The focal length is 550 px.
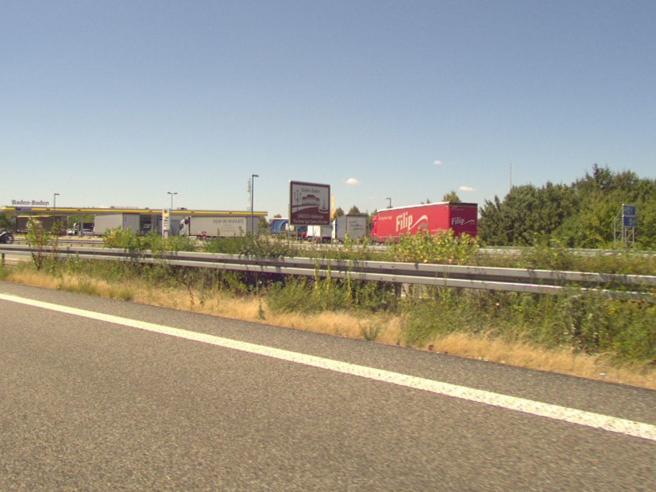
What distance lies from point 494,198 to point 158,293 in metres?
46.3

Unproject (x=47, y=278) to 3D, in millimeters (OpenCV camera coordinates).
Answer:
(-6841, 767, 13018)

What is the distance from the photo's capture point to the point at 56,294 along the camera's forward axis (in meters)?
11.1

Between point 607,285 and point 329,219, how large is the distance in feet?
103

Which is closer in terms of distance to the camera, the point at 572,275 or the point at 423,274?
the point at 572,275

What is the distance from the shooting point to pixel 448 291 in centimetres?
833

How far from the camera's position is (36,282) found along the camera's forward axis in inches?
503

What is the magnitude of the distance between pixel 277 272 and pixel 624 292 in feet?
18.4

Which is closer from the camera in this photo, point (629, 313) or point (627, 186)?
point (629, 313)

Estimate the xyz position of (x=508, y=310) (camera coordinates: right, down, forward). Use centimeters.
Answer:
(224, 78, 703)

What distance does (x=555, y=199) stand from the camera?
4822 centimetres

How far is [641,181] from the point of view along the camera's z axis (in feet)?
158

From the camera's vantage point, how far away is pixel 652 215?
40799 millimetres

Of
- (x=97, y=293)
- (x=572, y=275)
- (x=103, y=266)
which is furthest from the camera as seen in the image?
(x=103, y=266)

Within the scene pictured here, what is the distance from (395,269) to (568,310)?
2846 millimetres

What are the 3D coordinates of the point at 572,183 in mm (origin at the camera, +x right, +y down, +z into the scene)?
(22941, -5751, 53054)

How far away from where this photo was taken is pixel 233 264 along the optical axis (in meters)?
10.9

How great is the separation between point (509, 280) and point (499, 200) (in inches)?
1879

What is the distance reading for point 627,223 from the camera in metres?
41.2

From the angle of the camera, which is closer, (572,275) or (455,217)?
(572,275)

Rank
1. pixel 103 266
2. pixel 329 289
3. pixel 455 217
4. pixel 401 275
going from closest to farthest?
pixel 401 275 → pixel 329 289 → pixel 103 266 → pixel 455 217

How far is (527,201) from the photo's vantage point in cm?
4978

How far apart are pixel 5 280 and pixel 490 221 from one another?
149ft
